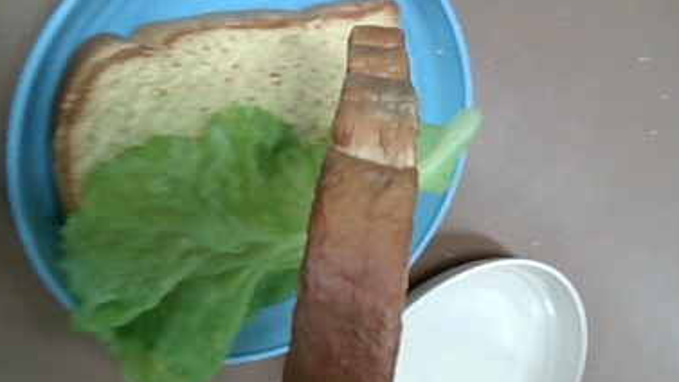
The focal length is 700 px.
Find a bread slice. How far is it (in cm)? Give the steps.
Location: (353, 280)
Edge pixels: (300, 294), (402, 307)
Apparent span = sqrt((402 - 300)^2 + (307 - 294)^2) = 103 px
Real span: about 1.7 cm
Depth = focal length * real span / apparent span = 700 * 1.7 / 103 = 11.6 cm
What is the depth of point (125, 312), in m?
0.233
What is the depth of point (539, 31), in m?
0.381
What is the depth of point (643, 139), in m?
0.466
